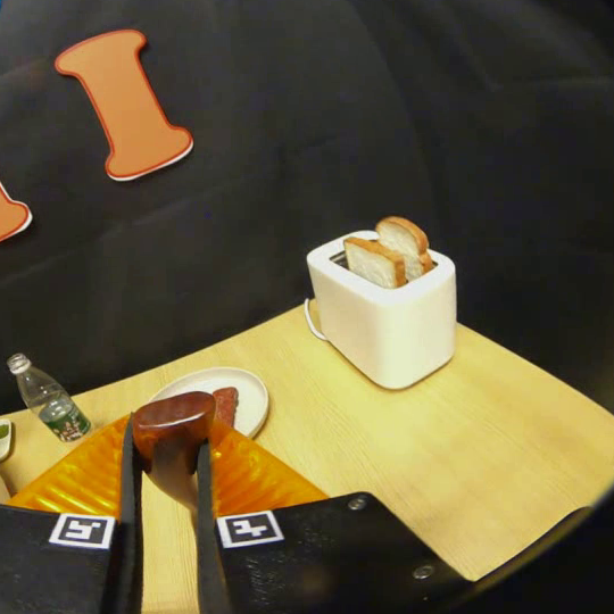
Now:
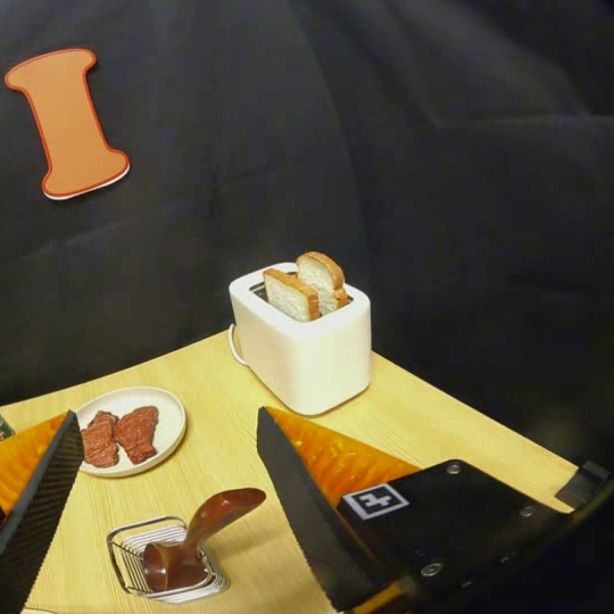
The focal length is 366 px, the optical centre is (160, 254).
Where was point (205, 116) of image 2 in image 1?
[263, 88]
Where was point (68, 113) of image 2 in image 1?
[125, 94]
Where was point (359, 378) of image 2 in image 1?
[445, 348]
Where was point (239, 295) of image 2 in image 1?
[318, 265]
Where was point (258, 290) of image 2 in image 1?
[339, 259]
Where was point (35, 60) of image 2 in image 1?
[84, 45]
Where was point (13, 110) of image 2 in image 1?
[67, 95]
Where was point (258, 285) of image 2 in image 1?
[338, 255]
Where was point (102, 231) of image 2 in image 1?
[172, 210]
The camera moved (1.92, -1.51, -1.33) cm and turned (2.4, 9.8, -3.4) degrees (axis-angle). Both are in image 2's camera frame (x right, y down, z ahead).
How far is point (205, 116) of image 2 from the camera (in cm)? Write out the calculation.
Match in image 1: (263, 88)
Lens distortion: too large to triangulate
Estimated depth ≈ 63.2 cm
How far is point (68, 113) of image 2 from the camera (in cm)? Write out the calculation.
Match in image 1: (125, 94)
Lens distortion: too large to triangulate
Estimated depth ≈ 58.2 cm
